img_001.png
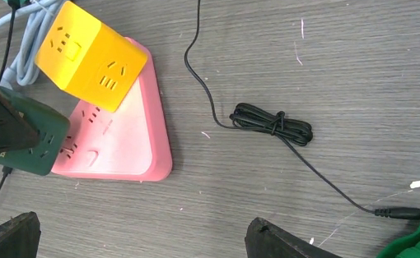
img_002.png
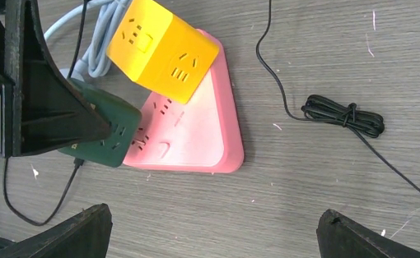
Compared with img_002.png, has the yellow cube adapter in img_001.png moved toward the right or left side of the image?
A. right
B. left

B. left

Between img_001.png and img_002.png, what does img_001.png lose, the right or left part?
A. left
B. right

A. left

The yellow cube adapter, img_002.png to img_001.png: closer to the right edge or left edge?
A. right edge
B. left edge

B. left edge

